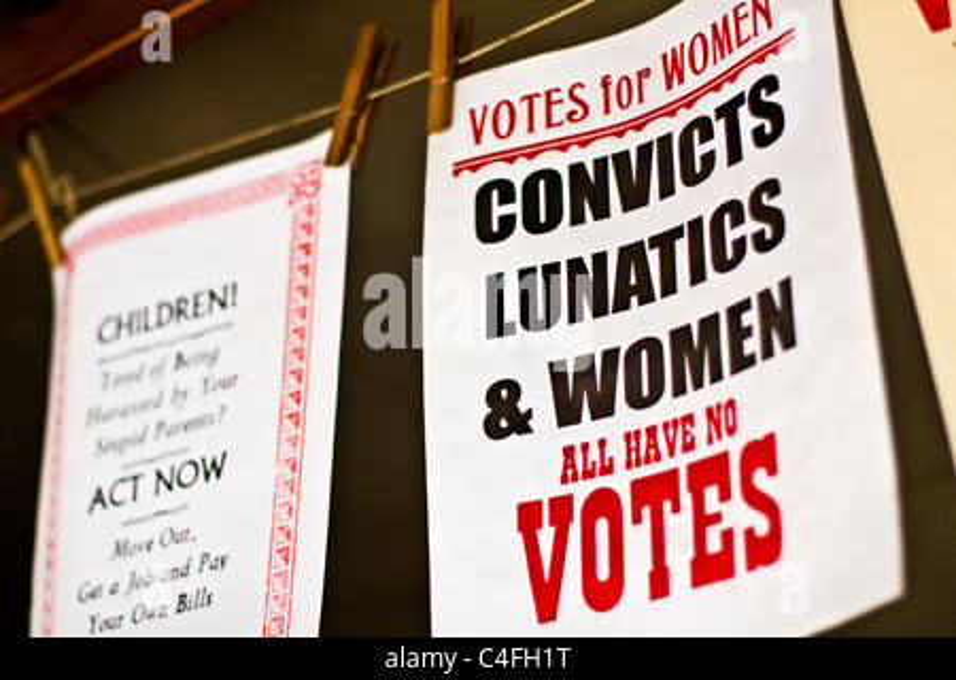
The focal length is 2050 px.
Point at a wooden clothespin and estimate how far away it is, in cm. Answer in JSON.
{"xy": [357, 96], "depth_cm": 111.1}
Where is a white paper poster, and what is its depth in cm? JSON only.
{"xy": [194, 406], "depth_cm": 107.7}
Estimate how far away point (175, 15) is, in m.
1.235
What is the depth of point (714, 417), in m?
0.908
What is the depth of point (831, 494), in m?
0.860
